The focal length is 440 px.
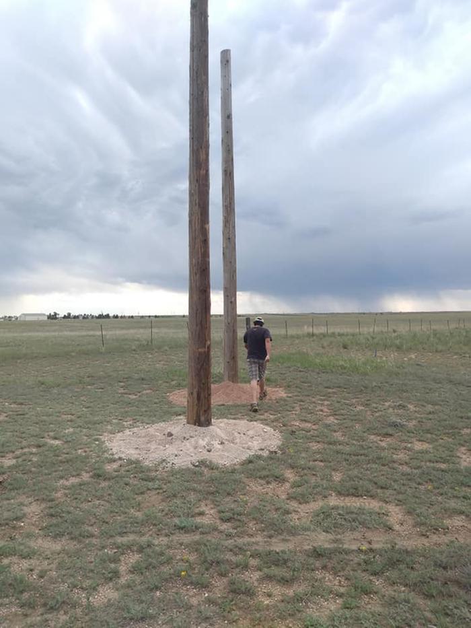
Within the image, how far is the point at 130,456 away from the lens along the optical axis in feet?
20.3

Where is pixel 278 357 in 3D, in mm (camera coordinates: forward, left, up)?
(17547, -1709, -1750)

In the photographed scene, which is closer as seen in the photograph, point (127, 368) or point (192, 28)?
point (192, 28)

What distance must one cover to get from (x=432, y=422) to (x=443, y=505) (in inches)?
152

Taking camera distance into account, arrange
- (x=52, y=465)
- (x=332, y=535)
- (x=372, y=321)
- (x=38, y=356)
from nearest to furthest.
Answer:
(x=332, y=535) → (x=52, y=465) → (x=38, y=356) → (x=372, y=321)

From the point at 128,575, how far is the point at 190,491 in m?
1.68

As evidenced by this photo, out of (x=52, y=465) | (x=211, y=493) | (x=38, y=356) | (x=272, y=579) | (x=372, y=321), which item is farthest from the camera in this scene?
(x=372, y=321)

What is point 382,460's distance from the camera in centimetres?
608

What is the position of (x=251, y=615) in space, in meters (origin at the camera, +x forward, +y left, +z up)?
(2.90, -0.10, -1.99)

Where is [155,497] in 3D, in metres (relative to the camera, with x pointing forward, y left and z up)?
(4.85, 0.89, -2.03)

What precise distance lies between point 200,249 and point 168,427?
2.96 metres

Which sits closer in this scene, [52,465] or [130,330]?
[52,465]

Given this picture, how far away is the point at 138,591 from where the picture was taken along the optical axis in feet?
10.3

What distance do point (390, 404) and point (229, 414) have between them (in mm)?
3622

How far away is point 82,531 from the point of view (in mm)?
4070

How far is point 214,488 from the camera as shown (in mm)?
5062

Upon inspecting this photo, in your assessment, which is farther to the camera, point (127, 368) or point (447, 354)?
point (447, 354)

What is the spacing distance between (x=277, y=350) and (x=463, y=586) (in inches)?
710

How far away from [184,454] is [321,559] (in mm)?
2899

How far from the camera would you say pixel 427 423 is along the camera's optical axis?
26.6 feet

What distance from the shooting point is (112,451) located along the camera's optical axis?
642 centimetres

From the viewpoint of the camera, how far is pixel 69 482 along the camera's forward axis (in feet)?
17.6

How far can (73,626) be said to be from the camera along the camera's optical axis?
2801mm
